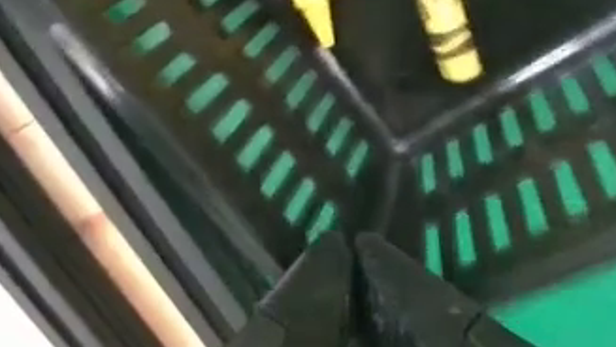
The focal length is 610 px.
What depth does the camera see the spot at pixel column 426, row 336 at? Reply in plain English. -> The camera is 6.9 cm from the spot at pixel column 426, row 336.
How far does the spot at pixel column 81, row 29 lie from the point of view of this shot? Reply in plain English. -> It's 9.9 cm away.
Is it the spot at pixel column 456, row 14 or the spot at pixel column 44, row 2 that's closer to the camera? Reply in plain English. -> The spot at pixel column 44, row 2 is the nearer one.
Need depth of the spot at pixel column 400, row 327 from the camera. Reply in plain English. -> 7.5 cm, roughly.
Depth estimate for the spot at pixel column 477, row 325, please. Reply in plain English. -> Its depth is about 7.2 cm.
